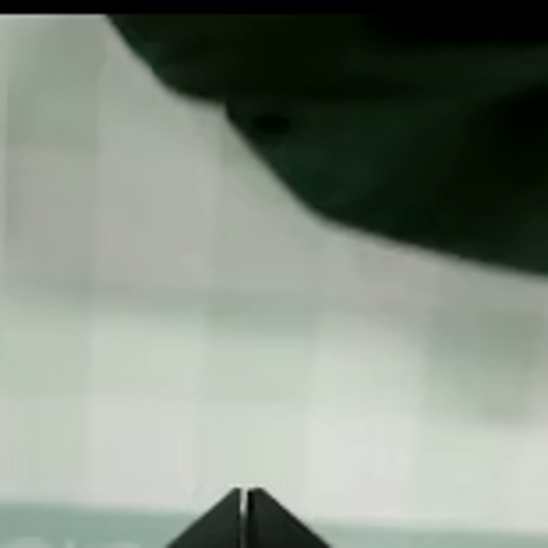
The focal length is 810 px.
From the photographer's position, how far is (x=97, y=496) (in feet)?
0.993

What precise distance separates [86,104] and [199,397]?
0.372ft

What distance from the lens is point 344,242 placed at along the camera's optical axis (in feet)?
0.992

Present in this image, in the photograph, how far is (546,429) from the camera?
1.035 ft

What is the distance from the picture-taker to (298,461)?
1.009ft

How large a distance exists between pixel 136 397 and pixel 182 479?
1.44 inches

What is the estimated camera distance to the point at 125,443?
0.990 feet

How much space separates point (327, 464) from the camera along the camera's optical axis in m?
0.308

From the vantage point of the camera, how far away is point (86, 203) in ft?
0.960

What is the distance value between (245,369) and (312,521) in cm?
6.6

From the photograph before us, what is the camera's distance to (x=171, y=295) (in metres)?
0.299

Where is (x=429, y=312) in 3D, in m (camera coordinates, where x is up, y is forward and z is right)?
(-0.015, 0.308, 0.058)

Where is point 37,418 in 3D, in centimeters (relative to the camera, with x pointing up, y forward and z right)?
(-5.4, 29.8, -8.9)

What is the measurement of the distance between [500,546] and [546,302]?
98mm

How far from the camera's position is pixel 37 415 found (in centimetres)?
29.8

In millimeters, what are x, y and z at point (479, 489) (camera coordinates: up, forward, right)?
(-85, 315, 80)

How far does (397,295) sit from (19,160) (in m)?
0.146

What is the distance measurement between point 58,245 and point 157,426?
0.251 ft
